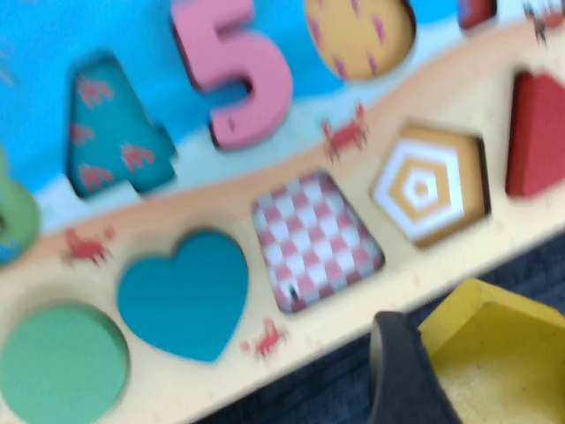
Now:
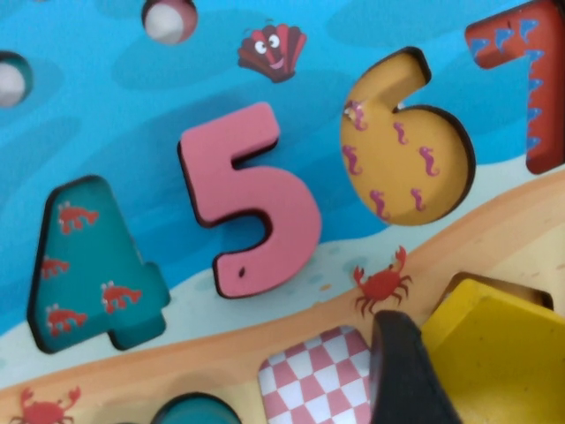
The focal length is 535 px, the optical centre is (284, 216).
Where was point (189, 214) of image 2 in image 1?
[185, 85]
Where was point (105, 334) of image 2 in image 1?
[128, 185]
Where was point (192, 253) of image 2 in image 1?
[191, 118]
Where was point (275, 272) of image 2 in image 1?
[259, 126]
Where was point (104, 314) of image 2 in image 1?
[125, 170]
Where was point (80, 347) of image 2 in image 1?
[110, 196]
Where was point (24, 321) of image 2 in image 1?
[64, 178]
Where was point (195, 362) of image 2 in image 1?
[201, 203]
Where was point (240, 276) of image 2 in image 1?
[231, 131]
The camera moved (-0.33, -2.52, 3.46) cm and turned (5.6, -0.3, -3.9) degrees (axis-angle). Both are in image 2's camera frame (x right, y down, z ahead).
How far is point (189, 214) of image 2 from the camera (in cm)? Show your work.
In image 1: (185, 85)
Lens distortion: small
Without the rotation = (185, 85) rotated by (-5.6, 0.3, 3.9) degrees = (197, 133)
Disparity in y = 133 - 214 = -81 px
Pixels from centre = 133 - 216 = -83 px
Depth = (focal length * move down - pixels from centre * move ahead) / disparity = (535 * (-2.52) - (-83) * 3.46) / (-81) = (-1348.2 - (-287.18)) / (-81) = -1061.02 / (-81) = 13.1 cm
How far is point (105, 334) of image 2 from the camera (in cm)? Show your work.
In image 1: (128, 185)
Lens distortion: small
Without the rotation = (128, 185) rotated by (-5.6, 0.3, 3.9) degrees = (132, 227)
Disparity in y = 227 - 334 = -107 px
Pixels from centre = 227 - 216 = 11 px
Depth = (focal length * move down - pixels from centre * move ahead) / disparity = (535 * (-2.52) - 11 * 3.46) / (-107) = (-1348.2 - 38.06) / (-107) = -1386.26 / (-107) = 13.0 cm
